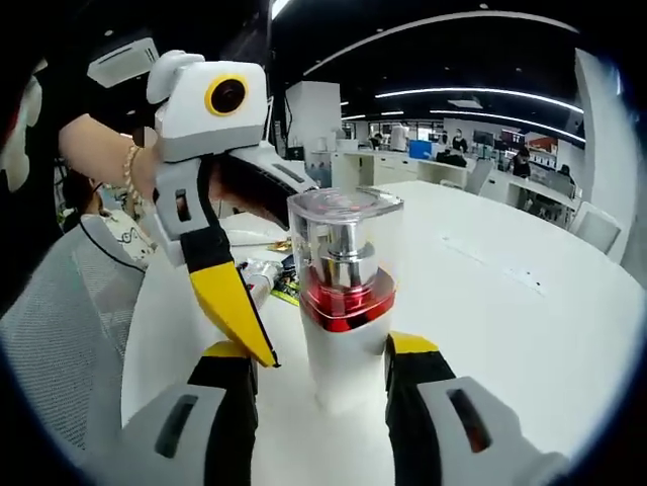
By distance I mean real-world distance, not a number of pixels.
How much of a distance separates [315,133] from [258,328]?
4.909 metres

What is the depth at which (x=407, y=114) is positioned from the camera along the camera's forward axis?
4.932 meters

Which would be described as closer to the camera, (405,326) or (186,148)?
(186,148)

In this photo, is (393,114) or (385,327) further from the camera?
(393,114)

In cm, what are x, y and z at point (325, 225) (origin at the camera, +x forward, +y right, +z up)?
(6.9, 0.1, 0.6)

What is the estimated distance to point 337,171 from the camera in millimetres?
3713

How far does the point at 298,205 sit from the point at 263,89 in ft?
0.309

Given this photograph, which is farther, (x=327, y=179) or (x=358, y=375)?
(x=327, y=179)

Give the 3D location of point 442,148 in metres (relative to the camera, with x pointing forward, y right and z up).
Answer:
(2.449, 1.715, 1.338)

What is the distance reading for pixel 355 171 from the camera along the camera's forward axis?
146.69 inches

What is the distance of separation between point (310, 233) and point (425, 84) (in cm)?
562.7

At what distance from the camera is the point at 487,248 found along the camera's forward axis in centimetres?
35.0

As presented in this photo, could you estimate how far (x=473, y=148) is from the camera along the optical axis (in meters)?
3.961

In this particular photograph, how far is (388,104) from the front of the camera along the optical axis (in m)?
4.832

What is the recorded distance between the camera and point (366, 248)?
0.071m

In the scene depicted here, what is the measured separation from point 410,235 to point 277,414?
40.8cm

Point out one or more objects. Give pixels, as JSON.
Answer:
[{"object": "table", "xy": [505, 314]}]

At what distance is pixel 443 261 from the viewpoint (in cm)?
32.8
